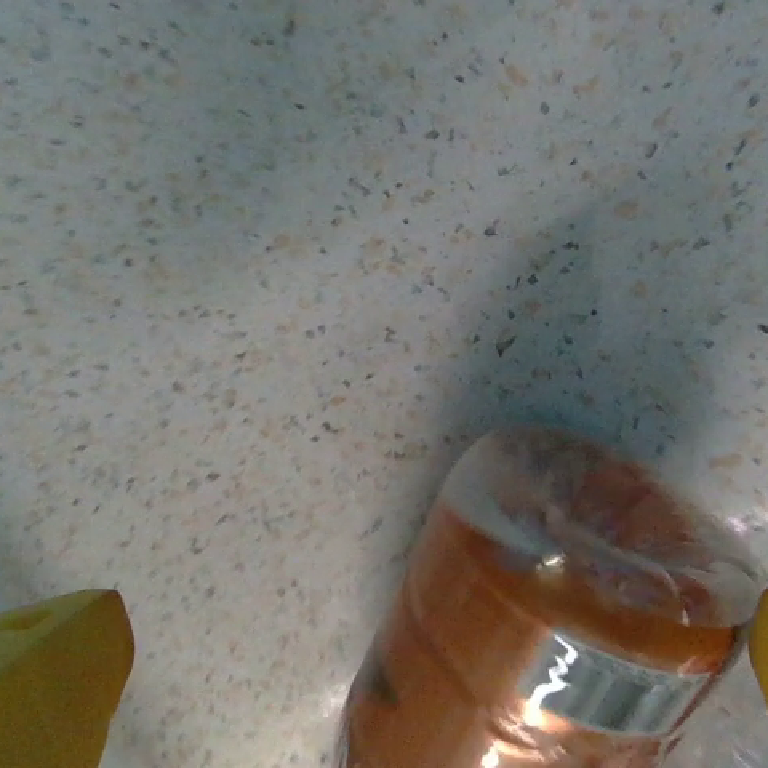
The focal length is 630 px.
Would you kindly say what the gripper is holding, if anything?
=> It doesn't appear to be gripping anything.
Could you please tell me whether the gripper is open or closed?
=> It is open.
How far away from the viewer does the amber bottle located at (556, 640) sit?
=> around 9.1 centimeters
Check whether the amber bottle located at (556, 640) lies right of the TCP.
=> yes
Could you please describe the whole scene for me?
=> A clear plastic bottle containing an amber-brown liquid lies on a pale surface speckled with tan and dark flecks, with its base and part of a barcode-like label in view. Yellow gripper fingers show at the left and right edges, and soft shadows fall across the surface.
